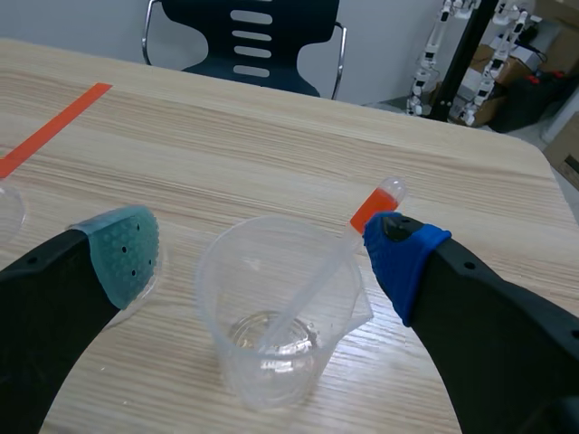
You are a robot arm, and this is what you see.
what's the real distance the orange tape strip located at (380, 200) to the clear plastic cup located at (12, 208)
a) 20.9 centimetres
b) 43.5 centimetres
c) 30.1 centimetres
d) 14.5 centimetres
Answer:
c) 30.1 centimetres
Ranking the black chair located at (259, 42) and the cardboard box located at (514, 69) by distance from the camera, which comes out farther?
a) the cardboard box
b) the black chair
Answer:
a) the cardboard box
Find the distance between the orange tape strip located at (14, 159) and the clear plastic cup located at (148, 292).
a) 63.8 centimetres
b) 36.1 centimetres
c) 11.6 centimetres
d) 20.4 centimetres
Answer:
d) 20.4 centimetres
